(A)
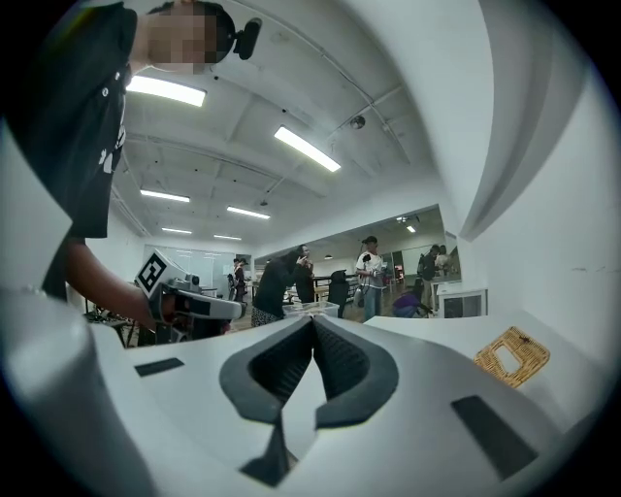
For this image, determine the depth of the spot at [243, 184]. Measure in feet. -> It's 12.1 ft away.
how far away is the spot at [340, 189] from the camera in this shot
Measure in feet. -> It's 12.3 ft away.
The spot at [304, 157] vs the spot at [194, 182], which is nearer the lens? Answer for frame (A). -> The spot at [304, 157] is in front.
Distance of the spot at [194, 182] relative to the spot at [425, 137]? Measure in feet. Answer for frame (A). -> The distance is about 17.4 ft.
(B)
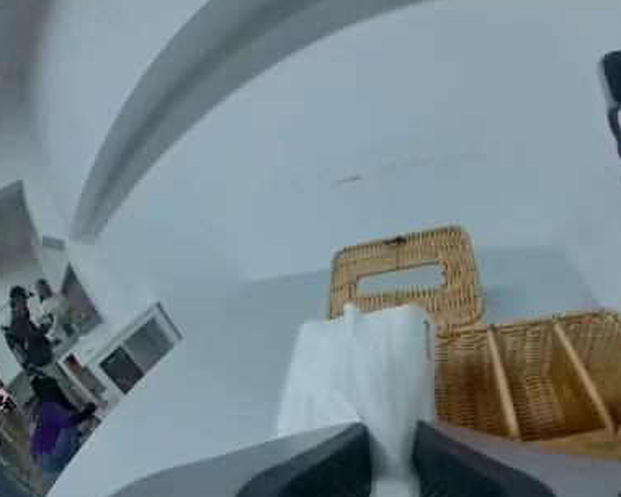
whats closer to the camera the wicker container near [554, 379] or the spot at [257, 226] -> It looks like the wicker container near [554, 379] is nearer.
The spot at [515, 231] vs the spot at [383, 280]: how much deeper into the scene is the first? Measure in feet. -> My estimate is 0.6 ft.
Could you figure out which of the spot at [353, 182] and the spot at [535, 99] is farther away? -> the spot at [353, 182]
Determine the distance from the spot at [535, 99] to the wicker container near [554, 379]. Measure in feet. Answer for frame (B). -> That's roughly 1.7 ft.
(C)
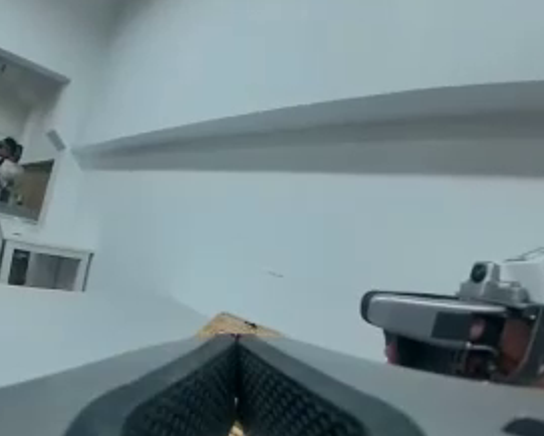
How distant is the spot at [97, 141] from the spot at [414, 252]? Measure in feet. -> Looks like 6.5 ft.
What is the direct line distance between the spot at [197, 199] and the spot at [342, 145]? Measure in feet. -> Somewhere around 2.2 ft.
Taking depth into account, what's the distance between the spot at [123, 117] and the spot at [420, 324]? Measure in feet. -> Straight line: 6.1 ft.
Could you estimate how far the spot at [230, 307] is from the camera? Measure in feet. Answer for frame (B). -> The depth is 2.7 ft.
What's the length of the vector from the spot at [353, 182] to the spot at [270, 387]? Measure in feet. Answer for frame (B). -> Just about 1.6 ft.
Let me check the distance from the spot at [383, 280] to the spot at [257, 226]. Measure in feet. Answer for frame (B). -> It's about 2.1 ft.
